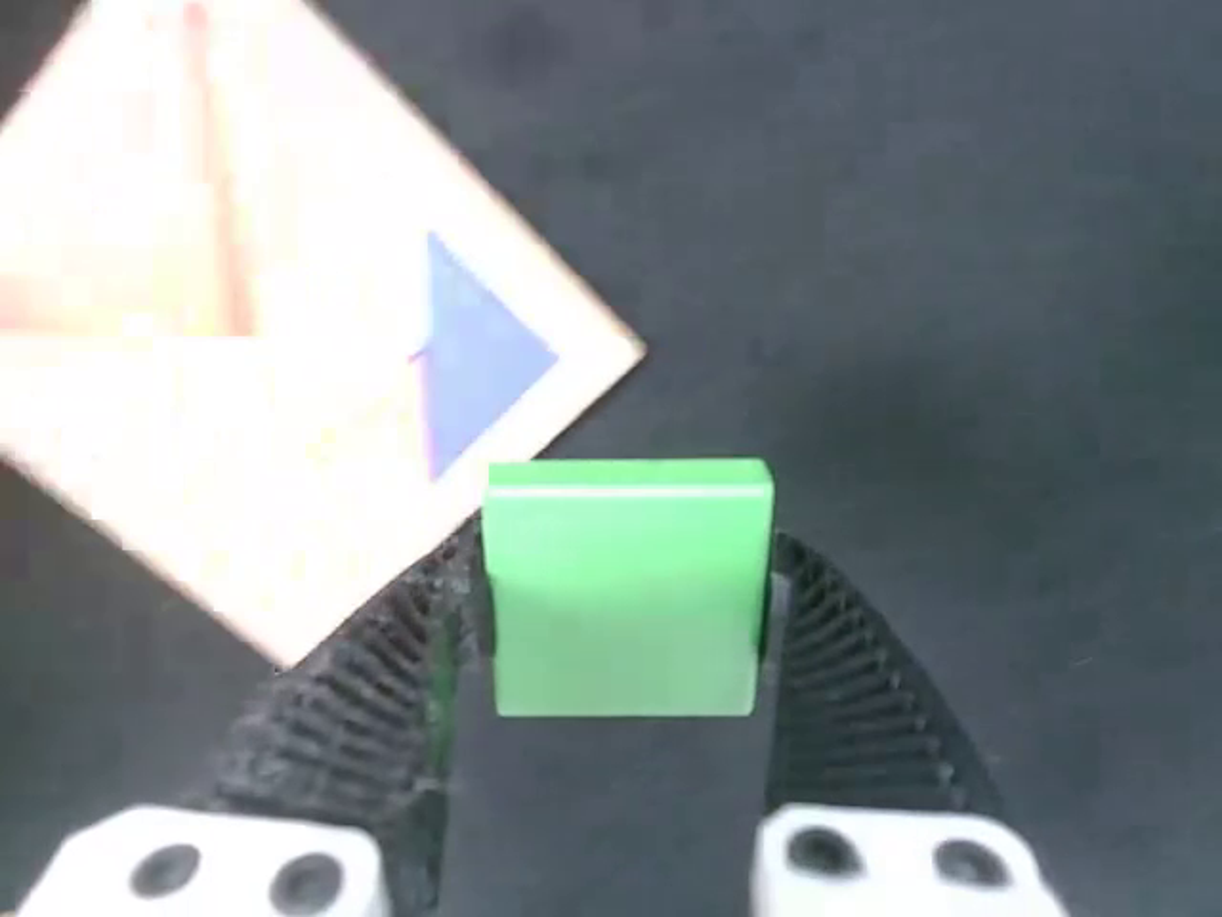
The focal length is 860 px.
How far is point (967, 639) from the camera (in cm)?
23.9
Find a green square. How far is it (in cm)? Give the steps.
Pixel: (627, 583)
Edges: (491, 588), (764, 588)
Span in pixels = 764 - 491 = 273 px
Real span: about 3.9 cm
Distance from the camera = focal length * real span / span in pixels = 860 * 3.9 / 273 = 12.3 cm
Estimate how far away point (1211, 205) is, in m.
0.201
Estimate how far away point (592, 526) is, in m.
0.120
